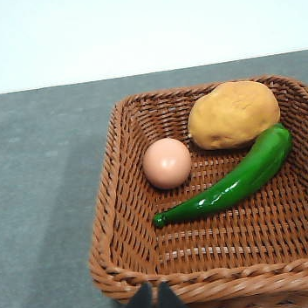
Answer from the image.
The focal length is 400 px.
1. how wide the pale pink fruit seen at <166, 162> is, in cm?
4.1 cm
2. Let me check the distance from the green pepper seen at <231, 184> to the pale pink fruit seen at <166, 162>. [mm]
59 mm
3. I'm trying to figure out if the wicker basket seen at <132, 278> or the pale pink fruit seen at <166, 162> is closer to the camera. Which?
the wicker basket
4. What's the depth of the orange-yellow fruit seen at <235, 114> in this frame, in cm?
36.5 cm
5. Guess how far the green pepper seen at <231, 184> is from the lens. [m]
0.316 m
